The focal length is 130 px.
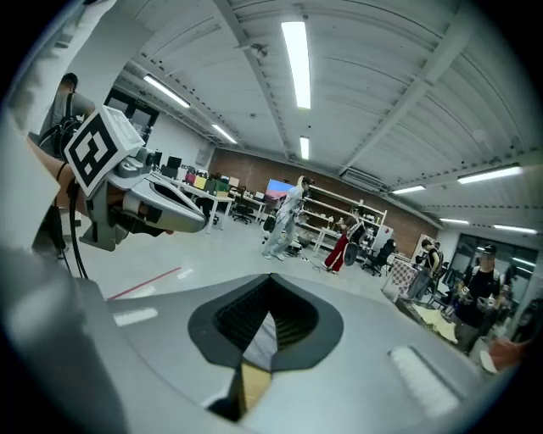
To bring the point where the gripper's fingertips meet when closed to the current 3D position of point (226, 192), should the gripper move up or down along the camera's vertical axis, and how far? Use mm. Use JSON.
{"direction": "up", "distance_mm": 457}

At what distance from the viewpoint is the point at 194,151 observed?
16.101ft

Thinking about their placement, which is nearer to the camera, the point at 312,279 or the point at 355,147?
the point at 312,279

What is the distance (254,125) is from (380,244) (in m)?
5.711

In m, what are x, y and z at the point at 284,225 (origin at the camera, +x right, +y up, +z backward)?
(0.230, -0.236, -2.220)

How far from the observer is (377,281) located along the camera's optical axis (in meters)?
2.591

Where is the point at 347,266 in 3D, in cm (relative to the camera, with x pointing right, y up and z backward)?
(218.1, -158.3, -319.1)

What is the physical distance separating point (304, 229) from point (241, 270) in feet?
10.741

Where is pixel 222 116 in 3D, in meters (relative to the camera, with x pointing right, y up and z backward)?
(-1.487, 2.904, -3.227)

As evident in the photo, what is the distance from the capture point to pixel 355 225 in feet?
7.587

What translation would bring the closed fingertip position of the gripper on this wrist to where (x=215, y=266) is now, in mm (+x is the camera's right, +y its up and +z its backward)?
(-760, -707, -1496)

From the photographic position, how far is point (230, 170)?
5.461 m

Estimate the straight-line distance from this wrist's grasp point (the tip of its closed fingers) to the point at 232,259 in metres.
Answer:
2.037

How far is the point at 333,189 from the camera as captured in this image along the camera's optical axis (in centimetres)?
444.5

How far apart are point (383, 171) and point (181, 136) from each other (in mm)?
7179

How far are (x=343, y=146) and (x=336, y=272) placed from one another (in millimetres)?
3100

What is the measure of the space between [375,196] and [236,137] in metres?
5.761

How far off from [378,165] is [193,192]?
4.693m

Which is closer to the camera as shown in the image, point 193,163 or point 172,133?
point 172,133

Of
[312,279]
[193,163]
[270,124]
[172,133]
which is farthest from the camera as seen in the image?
[193,163]

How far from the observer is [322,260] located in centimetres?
314.0

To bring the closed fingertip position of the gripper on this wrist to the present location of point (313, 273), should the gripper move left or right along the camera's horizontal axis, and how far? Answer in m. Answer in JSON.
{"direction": "right", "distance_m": 0.834}

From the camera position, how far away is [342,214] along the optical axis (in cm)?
427.7

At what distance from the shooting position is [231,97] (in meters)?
2.241

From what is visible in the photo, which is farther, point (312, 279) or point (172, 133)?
point (172, 133)

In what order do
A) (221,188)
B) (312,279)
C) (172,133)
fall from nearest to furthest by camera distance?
(312,279) → (221,188) → (172,133)

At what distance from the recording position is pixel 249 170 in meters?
5.158
